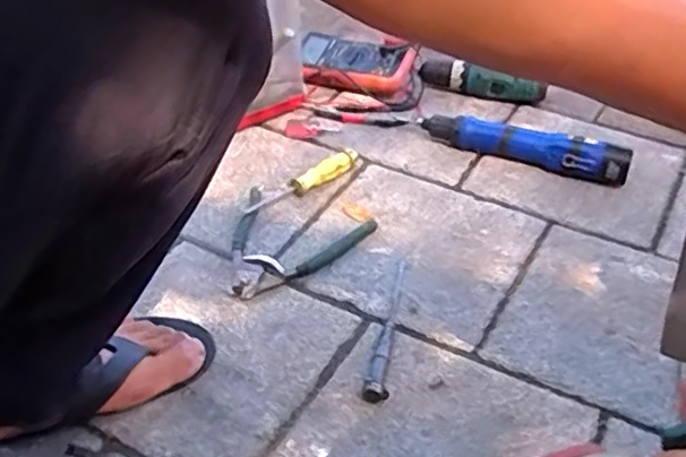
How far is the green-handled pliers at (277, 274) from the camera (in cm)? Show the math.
Opposite edges: (233, 283), (378, 225)
Real size across the line of sight ≈ 17.6 cm
Size in the image = √((378 - 233)² + (283 - 225)²) = 156 px
Focal length ≈ 730 px
Distance = focal length · real size / size in the image = 730 · 17.6 / 156 = 82.4 cm
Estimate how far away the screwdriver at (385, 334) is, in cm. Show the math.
Opposite edges: (398, 261), (377, 404)
Real size across the line of sight ≈ 14.6 cm
Size in the image = √((398 - 377)² + (404 - 261)²) = 145 px
Distance = focal length · real size / size in the image = 730 · 14.6 / 145 = 73.5 cm
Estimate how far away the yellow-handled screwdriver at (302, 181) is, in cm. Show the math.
Opposite edges: (246, 214), (353, 150)
Real size across the line of sight ≈ 15.7 cm
Size in the image = √((353 - 246)² + (214 - 150)²) = 125 px
Distance = focal length · real size / size in the image = 730 · 15.7 / 125 = 91.7 cm
